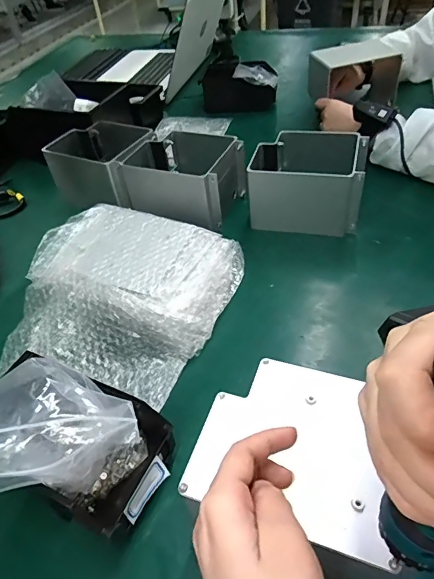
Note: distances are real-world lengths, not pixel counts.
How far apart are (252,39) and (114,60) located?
0.454m

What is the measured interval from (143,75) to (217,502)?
1486 mm

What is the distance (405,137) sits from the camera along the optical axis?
2.306ft

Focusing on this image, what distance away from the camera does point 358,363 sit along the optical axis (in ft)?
1.578

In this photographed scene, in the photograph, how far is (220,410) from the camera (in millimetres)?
338

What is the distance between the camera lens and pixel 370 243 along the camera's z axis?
2.009 ft

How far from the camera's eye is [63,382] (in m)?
0.321

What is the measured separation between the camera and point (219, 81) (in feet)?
3.128

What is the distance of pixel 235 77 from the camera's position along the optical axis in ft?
3.094

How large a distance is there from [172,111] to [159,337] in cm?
74.3

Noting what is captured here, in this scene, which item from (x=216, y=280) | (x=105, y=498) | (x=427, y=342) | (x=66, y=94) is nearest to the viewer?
(x=427, y=342)

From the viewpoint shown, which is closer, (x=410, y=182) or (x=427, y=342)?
(x=427, y=342)

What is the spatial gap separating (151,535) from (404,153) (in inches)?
26.35

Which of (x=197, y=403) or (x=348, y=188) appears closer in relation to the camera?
(x=197, y=403)

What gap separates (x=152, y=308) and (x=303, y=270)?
0.228m

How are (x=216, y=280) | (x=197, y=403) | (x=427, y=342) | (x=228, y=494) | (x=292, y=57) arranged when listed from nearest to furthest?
(x=427, y=342) → (x=228, y=494) → (x=197, y=403) → (x=216, y=280) → (x=292, y=57)

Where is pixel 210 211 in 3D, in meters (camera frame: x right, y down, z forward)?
(-0.010, -0.119, 0.648)

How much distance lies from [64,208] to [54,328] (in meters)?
0.311

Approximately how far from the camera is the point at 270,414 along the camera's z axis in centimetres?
33.3

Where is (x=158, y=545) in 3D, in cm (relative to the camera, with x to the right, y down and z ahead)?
(-5.0, 21.9, 36.4)

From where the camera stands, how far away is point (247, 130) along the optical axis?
989 mm

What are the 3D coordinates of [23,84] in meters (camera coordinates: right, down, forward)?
(-0.631, -0.668, 1.383)
